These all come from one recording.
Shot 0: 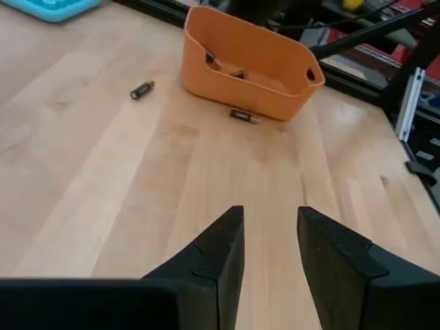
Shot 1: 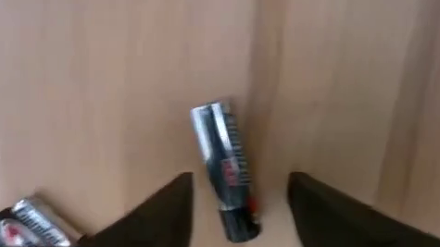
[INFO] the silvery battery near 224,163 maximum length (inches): 1.8
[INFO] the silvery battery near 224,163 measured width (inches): 0.5
